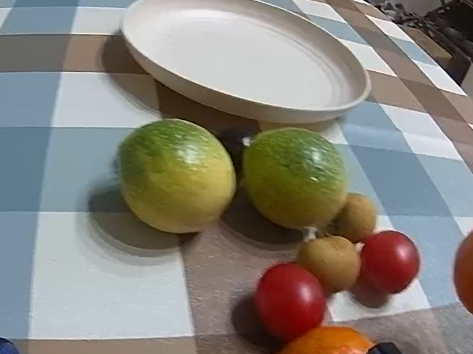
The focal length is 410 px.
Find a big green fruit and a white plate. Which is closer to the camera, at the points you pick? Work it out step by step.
Big green fruit: at (177, 174), depth ≈ 15.7 cm
White plate: at (236, 54), depth ≈ 31.1 cm
Comparison: 15.7 < 31.1
Closer to the camera: big green fruit
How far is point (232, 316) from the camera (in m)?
0.169
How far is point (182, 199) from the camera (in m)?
0.159
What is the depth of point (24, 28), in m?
0.297
